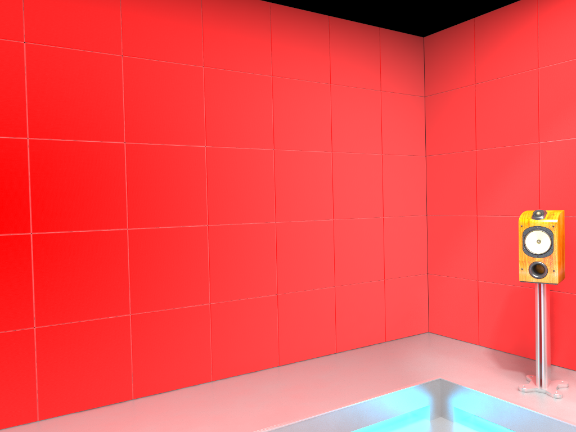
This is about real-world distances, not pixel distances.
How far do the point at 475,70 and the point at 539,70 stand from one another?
523mm

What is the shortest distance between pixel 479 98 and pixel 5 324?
345cm

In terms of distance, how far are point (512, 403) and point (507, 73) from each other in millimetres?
2230

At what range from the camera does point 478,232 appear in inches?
150

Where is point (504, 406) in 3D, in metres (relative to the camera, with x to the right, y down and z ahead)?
(1.21, 1.06, 2.78)

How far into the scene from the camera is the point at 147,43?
2.95m

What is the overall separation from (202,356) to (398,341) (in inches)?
65.8

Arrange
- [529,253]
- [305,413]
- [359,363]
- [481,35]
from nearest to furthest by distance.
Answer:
[305,413] → [529,253] → [359,363] → [481,35]

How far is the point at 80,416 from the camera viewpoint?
8.86ft

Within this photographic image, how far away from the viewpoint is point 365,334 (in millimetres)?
3878

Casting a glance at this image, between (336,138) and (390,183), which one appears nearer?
(336,138)

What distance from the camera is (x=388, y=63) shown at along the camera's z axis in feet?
13.1

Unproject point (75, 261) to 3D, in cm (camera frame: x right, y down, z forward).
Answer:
(-117, 25, 274)

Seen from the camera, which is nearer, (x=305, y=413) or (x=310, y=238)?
(x=305, y=413)

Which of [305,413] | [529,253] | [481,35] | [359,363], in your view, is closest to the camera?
[305,413]

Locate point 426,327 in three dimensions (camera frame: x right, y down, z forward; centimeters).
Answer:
(117, 95, 424)

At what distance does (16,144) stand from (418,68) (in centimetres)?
309

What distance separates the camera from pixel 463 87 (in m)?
3.88

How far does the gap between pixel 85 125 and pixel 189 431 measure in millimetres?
1719

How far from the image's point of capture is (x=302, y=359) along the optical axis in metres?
3.56

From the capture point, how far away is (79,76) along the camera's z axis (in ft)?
9.02

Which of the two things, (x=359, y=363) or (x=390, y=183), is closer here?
(x=359, y=363)

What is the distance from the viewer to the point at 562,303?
3.28 metres
